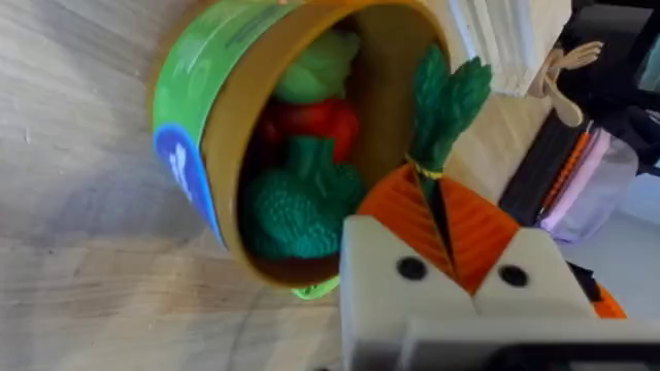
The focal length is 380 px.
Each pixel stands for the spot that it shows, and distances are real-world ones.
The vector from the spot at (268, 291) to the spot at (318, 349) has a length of 13.8 centimetres.
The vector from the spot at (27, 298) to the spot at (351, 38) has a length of 20.8 centimetres.
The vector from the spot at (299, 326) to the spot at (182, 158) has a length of 26.6 centimetres.
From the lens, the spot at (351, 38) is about 18.7 centimetres away.
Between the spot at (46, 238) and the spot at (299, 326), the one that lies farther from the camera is the spot at (299, 326).
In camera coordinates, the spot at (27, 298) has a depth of 18.8 centimetres.
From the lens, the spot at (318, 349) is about 41.3 centimetres away.
